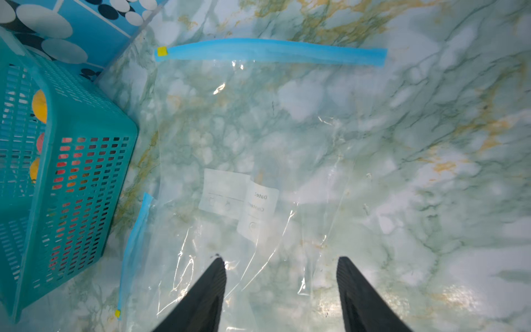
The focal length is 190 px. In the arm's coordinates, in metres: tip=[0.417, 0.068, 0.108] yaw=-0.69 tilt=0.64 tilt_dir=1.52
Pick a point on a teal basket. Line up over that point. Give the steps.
Teal basket: pixel (56, 213)
Going straight down, the gripper lands at: (315, 222)
Gap right in the picture ~ -0.328 m
Gap up in the picture ~ -0.008 m (measured parallel to the ground, though from here the point appears above the landing spot)
Picture right, in the arm's axes = (cos(yaw), sin(yaw)) = (cos(-0.69), sin(-0.69)) = (0.771, -0.637)
Picture up, in the arm's axes = (-sin(yaw), cos(yaw)) = (0.637, 0.771)
Move = gap right * picture right + gap up * picture up = -0.328 * (0.771, -0.637) + (-0.008) * (0.637, 0.771) = (-0.258, 0.203) m
Goal = tip + move = (0.417, 0.068) + (-0.258, 0.203) = (0.159, 0.271) m
Distance to move = sqrt((-0.258)**2 + 0.203**2) = 0.328 m
Already lined up (within 0.02 m)? 0.328 >= 0.02, so no
